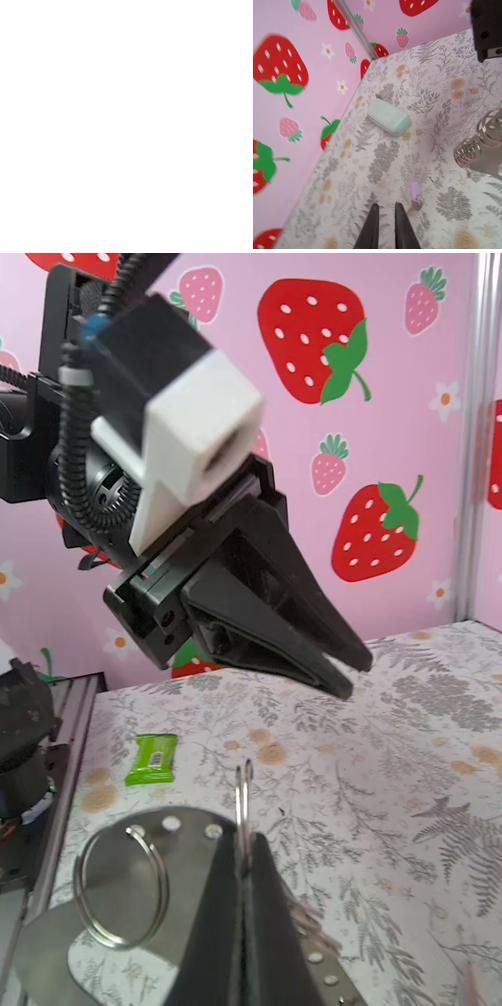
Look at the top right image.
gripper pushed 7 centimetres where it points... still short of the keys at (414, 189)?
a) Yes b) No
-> a
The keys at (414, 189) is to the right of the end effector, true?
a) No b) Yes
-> b
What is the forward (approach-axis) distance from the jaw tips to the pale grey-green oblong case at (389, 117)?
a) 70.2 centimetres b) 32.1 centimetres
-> b
